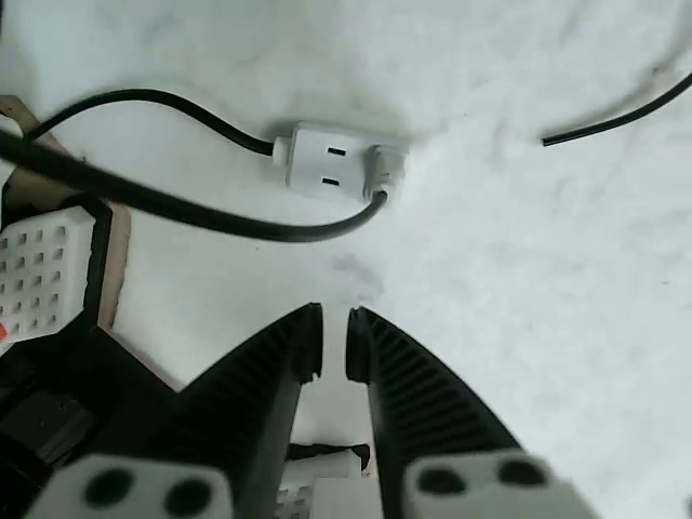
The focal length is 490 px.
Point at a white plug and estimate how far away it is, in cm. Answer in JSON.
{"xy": [332, 162], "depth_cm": 20.5}
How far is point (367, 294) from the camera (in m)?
0.226
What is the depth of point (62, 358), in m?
0.225
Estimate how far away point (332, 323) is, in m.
0.231
